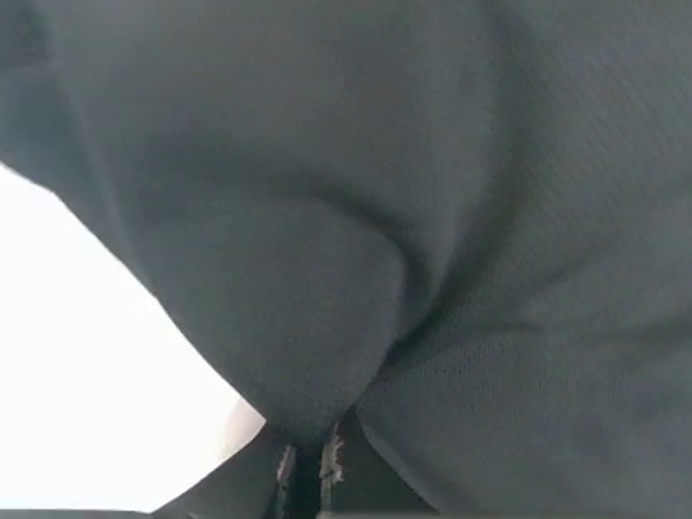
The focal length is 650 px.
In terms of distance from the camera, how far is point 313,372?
129 mm

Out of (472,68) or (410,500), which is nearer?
(410,500)

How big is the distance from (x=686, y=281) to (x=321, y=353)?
3.80 inches

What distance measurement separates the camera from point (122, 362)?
0.499 feet

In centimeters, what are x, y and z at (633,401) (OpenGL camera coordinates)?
(7.7, -3.8, -16.9)

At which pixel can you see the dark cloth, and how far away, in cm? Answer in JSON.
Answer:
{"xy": [559, 215], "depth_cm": 14.1}

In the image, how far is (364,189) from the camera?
13.4cm

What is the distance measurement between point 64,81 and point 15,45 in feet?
0.036

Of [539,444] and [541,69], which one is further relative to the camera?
[539,444]

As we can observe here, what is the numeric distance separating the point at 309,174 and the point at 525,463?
0.317 feet

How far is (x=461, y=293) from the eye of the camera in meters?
0.146

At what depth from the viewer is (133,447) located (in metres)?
0.161

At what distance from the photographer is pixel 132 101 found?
0.407ft

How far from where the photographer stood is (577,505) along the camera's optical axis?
0.175 meters

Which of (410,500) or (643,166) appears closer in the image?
(410,500)

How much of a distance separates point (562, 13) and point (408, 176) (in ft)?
0.144

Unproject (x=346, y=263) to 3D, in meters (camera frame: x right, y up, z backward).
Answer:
(0.000, -0.001, -0.134)

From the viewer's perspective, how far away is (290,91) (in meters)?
0.128
